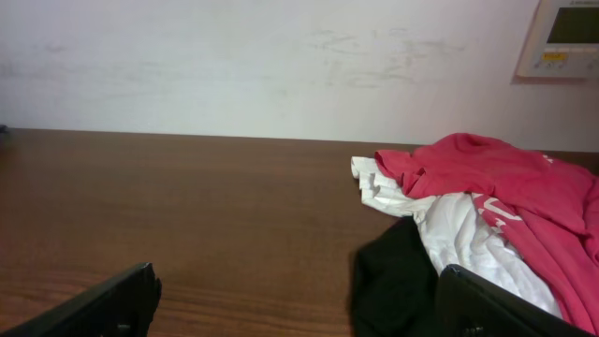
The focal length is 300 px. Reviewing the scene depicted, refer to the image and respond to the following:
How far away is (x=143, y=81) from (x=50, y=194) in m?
0.27

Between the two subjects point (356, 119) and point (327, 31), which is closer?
point (327, 31)

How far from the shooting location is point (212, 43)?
0.56m

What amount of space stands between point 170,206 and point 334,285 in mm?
255

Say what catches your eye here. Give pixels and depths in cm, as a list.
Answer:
- white control panel (566, 37): 49.1 cm
- black cloth (398, 280): 28.0 cm

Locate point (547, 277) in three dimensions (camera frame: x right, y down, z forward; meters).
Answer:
(0.215, 0.094, 0.258)

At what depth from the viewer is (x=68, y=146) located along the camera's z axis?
600mm

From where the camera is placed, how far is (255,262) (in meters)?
0.33

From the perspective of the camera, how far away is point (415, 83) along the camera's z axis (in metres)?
0.56

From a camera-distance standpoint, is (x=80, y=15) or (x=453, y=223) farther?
(x=80, y=15)

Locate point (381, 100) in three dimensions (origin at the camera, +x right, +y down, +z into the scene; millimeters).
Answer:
(162, -128, 582)

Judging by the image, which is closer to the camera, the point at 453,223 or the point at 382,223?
the point at 453,223

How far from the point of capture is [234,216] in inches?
15.93

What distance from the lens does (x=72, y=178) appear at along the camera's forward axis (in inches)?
19.29

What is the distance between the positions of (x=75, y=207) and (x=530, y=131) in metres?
0.79

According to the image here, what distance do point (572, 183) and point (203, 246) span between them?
48.5 centimetres

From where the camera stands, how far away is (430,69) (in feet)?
1.79

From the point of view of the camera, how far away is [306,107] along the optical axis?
0.60 metres
